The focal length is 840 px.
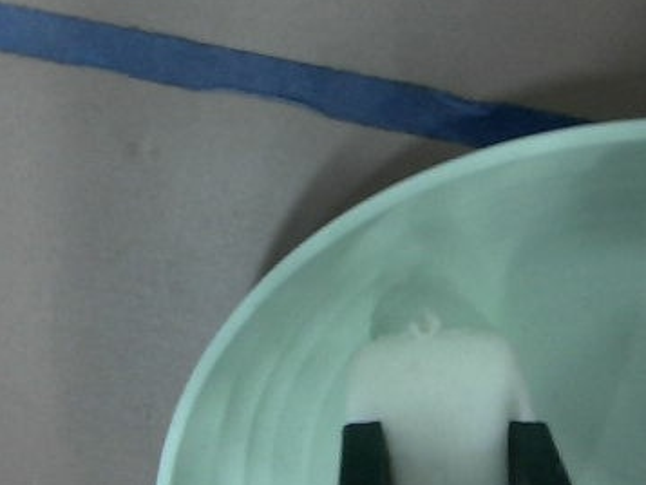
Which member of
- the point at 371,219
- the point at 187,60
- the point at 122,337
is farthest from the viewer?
the point at 122,337

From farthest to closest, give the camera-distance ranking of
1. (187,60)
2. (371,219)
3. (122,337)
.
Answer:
1. (122,337)
2. (187,60)
3. (371,219)

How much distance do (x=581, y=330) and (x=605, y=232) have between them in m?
0.023

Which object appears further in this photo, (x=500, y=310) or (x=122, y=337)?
(x=122, y=337)

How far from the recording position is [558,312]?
0.169 metres

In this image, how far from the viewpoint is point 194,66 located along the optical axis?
0.168 meters

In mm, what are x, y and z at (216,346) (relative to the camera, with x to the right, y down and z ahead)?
(-20, 19, 159)

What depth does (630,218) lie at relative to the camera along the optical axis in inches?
6.10

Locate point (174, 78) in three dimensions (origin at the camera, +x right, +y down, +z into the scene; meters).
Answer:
(-0.030, -0.033, 0.169)

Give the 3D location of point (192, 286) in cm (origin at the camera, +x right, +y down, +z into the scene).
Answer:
(-2.9, 1.0, 18.9)

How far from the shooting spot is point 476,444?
14.9cm

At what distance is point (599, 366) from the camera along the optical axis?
173 mm

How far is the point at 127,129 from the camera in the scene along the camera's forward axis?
176 millimetres

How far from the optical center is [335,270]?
0.159 meters

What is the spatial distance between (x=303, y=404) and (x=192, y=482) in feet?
0.090

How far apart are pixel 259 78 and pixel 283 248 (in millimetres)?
37

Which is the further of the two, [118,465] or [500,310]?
[118,465]

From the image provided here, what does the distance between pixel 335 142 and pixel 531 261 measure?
0.046m

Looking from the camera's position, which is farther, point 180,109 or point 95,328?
point 95,328

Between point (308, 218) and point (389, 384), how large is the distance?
3.9 cm

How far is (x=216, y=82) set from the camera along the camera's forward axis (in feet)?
0.551

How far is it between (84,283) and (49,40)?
2.16 inches

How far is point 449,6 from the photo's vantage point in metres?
0.153
